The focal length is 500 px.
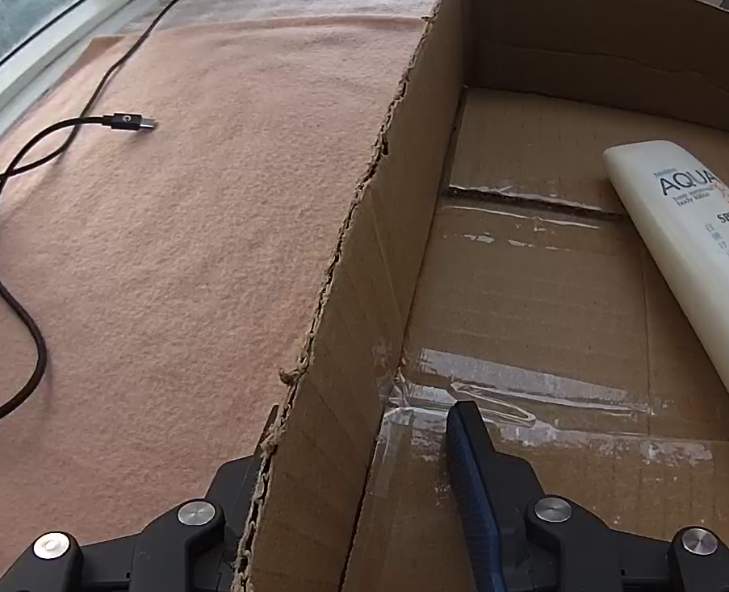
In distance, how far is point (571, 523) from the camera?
73 millimetres

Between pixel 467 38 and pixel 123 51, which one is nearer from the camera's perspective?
pixel 467 38

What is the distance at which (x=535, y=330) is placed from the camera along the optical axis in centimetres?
14.6

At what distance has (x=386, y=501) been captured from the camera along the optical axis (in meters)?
0.119

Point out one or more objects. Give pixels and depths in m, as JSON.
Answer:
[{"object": "cardboard box", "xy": [353, 271], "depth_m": 0.099}, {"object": "peach-coloured blanket", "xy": [159, 239], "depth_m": 0.192}]

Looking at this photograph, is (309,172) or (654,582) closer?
(654,582)

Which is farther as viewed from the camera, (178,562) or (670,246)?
(670,246)

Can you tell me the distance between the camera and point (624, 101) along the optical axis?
202 millimetres

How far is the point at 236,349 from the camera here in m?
0.158

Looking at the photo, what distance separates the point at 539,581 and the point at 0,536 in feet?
0.550

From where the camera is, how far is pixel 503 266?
0.527 ft

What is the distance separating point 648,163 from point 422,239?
0.284 ft

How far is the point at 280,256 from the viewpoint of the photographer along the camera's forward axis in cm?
17.8

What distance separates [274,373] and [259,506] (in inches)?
3.37

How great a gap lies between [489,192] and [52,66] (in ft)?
1.209

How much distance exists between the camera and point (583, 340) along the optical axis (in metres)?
0.141

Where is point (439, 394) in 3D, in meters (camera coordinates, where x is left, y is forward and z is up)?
(-0.021, 0.137, -0.028)

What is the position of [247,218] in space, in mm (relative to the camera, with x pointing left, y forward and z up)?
(46, 191, 30)
